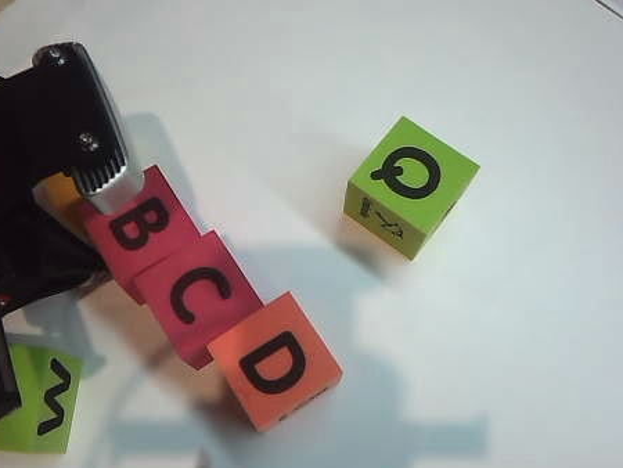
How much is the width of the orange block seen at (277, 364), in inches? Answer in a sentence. I'd estimate 2.0 in.
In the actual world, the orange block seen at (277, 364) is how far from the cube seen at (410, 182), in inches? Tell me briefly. Roughly 4.8 in in a straight line.
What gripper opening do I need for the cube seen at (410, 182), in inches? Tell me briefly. Just about 2.1 in.
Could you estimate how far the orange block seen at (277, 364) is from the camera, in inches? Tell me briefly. Maybe 12.4 in.
